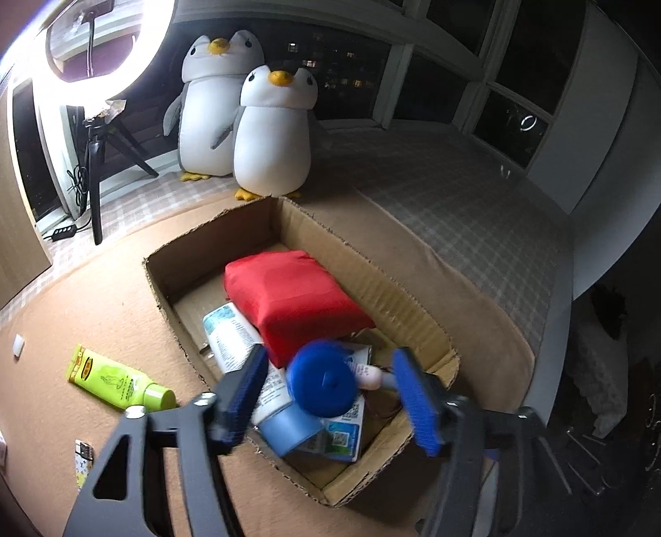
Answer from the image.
> Camera-to-spot at pixel 170,180 range (centimeters)?
37.9 cm
> What is the distance between the camera and the spot at pixel 227,226 (centimeters)?
25.4 cm
> Estimate the distance from the camera to the spot at pixel 422,392. Answer in centimeters.
8.0 cm
